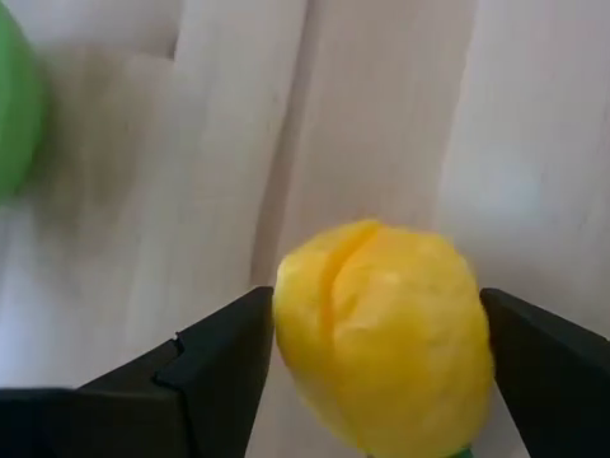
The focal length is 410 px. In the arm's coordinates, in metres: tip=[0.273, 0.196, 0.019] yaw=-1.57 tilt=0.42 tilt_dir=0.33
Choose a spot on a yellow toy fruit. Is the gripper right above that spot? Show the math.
Yellow toy fruit: at (383, 337)
Going straight down, the gripper lands at: (378, 304)
Gap right in the picture ≈ 0.002 m
Gap up in the picture ≈ -0.004 m
Picture right, in the arm's axes = (cos(yaw), sin(yaw)) = (cos(-1.57), sin(-1.57)) = (0.001, -1.000)
Picture up, in the arm's axes = (-sin(yaw), cos(yaw)) = (1.000, 0.001)
Move = gap right * picture right + gap up * picture up = 0.002 * (0.001, -1.000) + (-0.004) * (1.000, 0.001) = (-0.004, -0.002) m
New position = tip + move = (0.273, 0.196) + (-0.004, -0.002) = (0.269, 0.194) m
Distance to move = sqrt((-0.004)^2 + (-0.002)^2) = 0.004 m
Lined up (within 0.02 m)? 0.004 < 0.02, so yes
